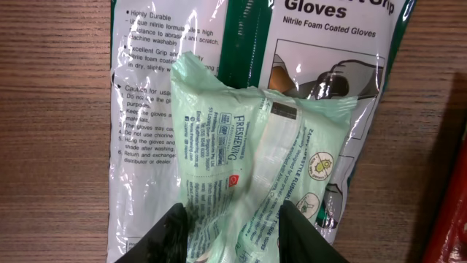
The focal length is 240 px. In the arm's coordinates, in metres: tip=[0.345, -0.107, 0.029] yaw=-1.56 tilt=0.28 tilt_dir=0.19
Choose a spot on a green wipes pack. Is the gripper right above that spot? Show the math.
Green wipes pack: pixel (260, 138)
Spot straight below the gripper: (231, 212)
Error right in the picture ≈ 0.011 m
Error up in the picture ≈ 0.031 m
Picture right, in the arm's axes = (cos(yaw), sin(yaw)) = (cos(-1.56), sin(-1.56)) = (0.011, -1.000)
Picture up, in the arm's axes = (-sin(yaw), cos(yaw)) = (1.000, 0.011)
Move = error right × picture right + error up × picture up = 0.011 × (0.011, -1.000) + 0.031 × (1.000, 0.011) = (0.031, -0.011) m
New position = tip + move = (0.345, -0.107) + (0.031, -0.011) = (0.376, -0.118) m
Length of the move = √(0.031² + (-0.011)²) = 0.033 m
Lined up (within 0.02 m)? 0.033 ≥ 0.02, so no
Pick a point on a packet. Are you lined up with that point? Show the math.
Packet: pixel (311, 51)
Spot straight below the gripper: (231, 212)
Error right in the picture ≈ 0.034 m
Error up in the picture ≈ 0.067 m
Picture right, in the arm's axes = (cos(yaw), sin(yaw)) = (cos(-1.56), sin(-1.56)) = (0.011, -1.000)
Picture up, in the arm's axes = (-sin(yaw), cos(yaw)) = (1.000, 0.011)
Move = error right × picture right + error up × picture up = 0.034 × (0.011, -1.000) + 0.067 × (1.000, 0.011) = (0.067, -0.033) m
New position = tip + move = (0.345, -0.107) + (0.067, -0.033) = (0.412, -0.140) m
Length of the move = √(0.067² + (-0.033)²) = 0.075 m
Lined up (within 0.02 m)? 0.075 ≥ 0.02, so no
